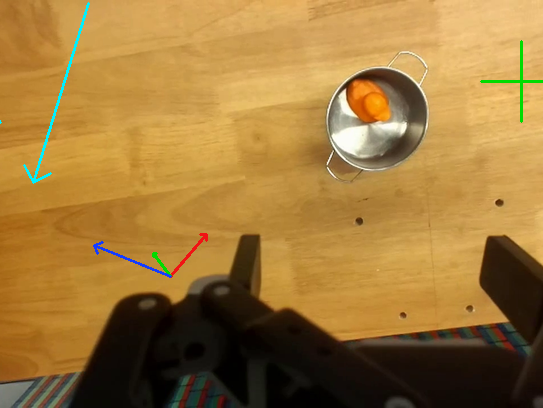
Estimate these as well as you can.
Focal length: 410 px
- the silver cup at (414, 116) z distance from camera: 17 inches
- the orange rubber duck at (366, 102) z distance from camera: 16 inches
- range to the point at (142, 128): 19 inches
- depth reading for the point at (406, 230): 19 inches
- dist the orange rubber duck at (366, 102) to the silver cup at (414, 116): 2 inches
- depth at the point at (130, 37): 18 inches
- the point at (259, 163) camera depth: 19 inches
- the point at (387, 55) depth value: 17 inches
